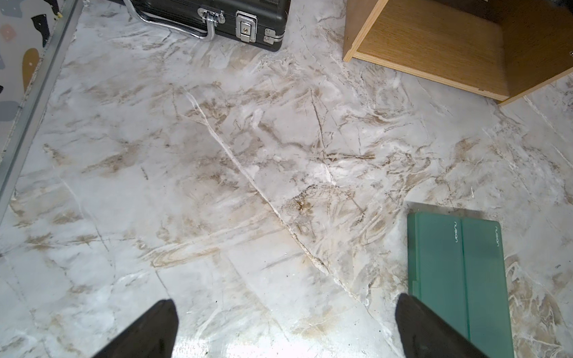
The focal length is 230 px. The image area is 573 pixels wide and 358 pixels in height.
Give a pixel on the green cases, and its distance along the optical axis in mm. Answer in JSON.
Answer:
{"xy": [437, 257], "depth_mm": 306}

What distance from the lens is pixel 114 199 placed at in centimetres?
26.9

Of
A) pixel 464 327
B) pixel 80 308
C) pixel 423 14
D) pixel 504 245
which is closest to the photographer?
pixel 80 308

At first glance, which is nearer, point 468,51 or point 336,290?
point 336,290

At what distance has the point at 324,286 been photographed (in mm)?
296

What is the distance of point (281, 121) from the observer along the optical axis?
33.0 centimetres

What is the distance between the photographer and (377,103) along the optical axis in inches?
14.52

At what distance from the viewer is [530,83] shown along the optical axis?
1.205 ft

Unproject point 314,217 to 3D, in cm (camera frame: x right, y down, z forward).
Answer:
(3.8, 5.0, 31.2)

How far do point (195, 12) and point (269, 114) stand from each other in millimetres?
153

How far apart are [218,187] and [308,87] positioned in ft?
0.635

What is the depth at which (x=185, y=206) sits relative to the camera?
0.283m

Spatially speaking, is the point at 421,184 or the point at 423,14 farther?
the point at 423,14

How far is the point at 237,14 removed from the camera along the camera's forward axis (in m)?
0.292

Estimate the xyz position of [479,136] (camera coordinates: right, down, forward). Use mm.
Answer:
(335, -69, 397)

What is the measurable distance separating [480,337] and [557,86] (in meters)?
0.503

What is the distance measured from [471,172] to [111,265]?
1.732ft

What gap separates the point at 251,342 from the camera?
26.7 cm
